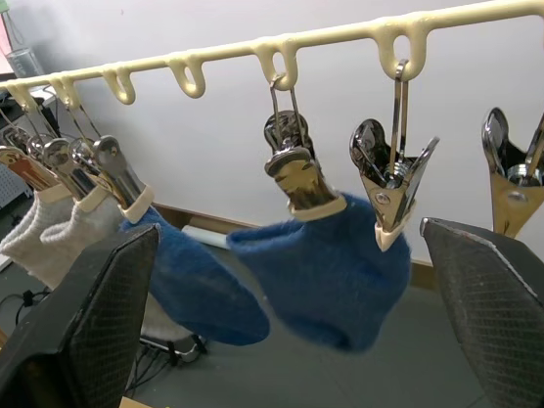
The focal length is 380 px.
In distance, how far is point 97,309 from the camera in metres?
0.067

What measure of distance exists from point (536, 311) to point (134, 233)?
0.084 meters

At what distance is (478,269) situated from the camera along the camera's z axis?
0.268 feet

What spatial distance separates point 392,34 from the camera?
12.1cm

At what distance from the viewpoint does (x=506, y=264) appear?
0.241 feet

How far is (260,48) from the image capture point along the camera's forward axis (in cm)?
13.7

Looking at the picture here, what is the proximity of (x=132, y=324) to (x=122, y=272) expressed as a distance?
0.014 m

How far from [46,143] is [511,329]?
28.3 centimetres

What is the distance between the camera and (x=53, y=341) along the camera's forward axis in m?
0.058

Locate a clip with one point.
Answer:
(301, 179)

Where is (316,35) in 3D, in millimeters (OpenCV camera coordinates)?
(16, -59, 133)

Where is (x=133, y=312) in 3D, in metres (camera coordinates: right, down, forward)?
(-0.031, 0.024, 0.084)

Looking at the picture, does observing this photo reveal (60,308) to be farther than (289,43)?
No

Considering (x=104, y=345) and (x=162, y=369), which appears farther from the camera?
(x=162, y=369)

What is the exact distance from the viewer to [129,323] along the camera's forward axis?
0.268 ft

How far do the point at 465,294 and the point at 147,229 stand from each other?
79 millimetres

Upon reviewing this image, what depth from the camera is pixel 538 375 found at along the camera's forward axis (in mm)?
67

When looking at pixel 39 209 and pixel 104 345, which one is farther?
pixel 39 209
